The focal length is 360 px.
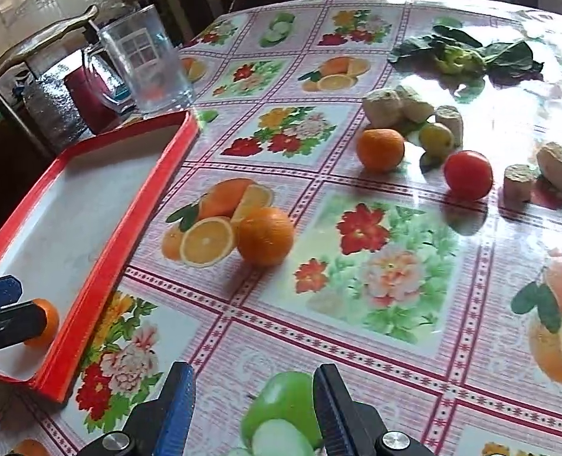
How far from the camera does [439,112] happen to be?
9.89 inches

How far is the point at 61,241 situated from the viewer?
308 millimetres

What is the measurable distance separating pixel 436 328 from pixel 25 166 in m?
1.340

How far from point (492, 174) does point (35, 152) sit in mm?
888

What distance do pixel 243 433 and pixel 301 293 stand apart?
81mm

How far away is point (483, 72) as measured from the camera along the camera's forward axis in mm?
323

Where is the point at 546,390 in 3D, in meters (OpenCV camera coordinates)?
(0.125, 0.068, 0.121)

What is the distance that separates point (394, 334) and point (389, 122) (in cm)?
18.7

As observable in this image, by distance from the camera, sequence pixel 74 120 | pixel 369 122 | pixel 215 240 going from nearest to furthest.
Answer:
pixel 215 240
pixel 369 122
pixel 74 120

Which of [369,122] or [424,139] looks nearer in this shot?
[424,139]

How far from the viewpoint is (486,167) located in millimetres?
197

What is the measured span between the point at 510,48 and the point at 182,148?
37.2cm

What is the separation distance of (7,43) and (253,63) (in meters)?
3.662

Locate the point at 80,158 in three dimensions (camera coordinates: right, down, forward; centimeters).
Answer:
(-25.7, -9.9, 41.8)

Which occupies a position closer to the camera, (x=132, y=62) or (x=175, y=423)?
(x=175, y=423)

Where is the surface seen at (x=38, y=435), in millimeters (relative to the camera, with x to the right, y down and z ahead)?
(-154, 127, 164)

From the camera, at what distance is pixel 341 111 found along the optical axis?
333mm

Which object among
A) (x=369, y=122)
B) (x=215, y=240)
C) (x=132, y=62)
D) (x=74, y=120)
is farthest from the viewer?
(x=74, y=120)

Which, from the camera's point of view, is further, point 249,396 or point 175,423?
point 249,396

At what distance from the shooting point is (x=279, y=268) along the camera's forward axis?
21.4cm

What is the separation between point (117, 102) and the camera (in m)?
0.441

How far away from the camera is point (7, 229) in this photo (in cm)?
32.3

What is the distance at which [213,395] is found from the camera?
16.5 centimetres
